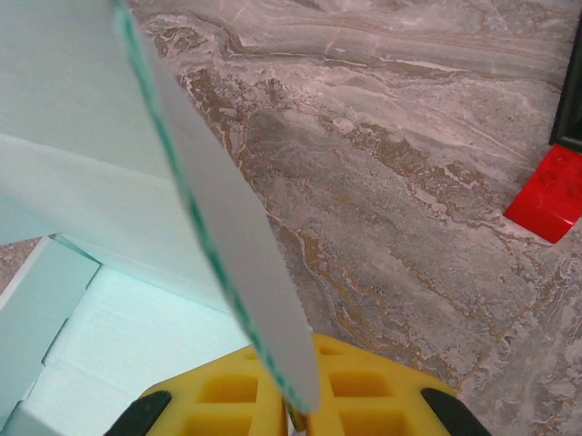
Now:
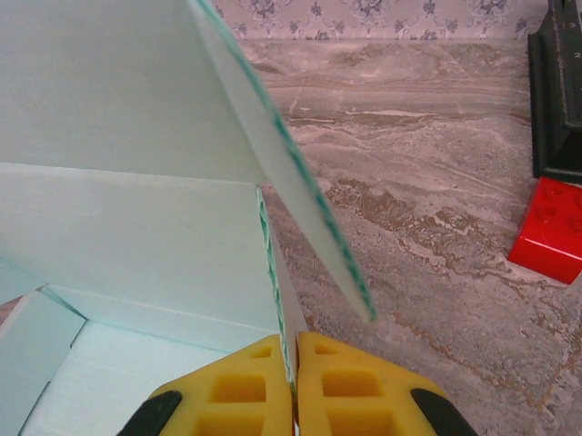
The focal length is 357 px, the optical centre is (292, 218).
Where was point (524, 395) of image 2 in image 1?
[488, 326]
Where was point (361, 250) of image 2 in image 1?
[371, 189]
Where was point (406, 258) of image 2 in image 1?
[411, 201]
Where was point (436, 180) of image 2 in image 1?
[454, 135]
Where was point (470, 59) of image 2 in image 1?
[517, 17]
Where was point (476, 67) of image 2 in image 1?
[520, 27]
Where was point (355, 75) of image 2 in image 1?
[395, 21]
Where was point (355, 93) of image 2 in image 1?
[392, 39]
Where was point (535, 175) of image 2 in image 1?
[550, 142]
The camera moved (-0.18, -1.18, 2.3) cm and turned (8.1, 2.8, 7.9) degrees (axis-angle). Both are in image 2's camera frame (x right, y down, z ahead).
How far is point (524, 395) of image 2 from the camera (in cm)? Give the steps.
Same point in image 1: (488, 326)
Lens distortion: small
Without the rotation = (488, 326) rotated by (-8.1, -2.8, -7.9) degrees = (491, 352)
Disparity in y = 352 - 395 = -43 px
Pixels from centre = 352 - 218 = 134 px
Depth = (focal length × move down - pixels from centre × move ahead) / disparity = (357 × (-1.18) - 134 × 2.3) / (-43) = (-421.26 - 308.2) / (-43) = -729.46 / (-43) = 17.0 cm
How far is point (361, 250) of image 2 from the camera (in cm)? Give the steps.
Same point in image 1: (371, 189)
Lens distortion: small
Without the rotation = (371, 189) rotated by (-8.1, -2.8, -7.9) degrees = (351, 230)
Disparity in y = 230 - 250 = -20 px
Pixels from centre = 230 - 218 = 12 px
Depth = (focal length × move down - pixels from centre × move ahead) / disparity = (357 × (-1.18) - 12 × 2.3) / (-20) = (-421.26 - 27.6) / (-20) = -448.86 / (-20) = 22.4 cm
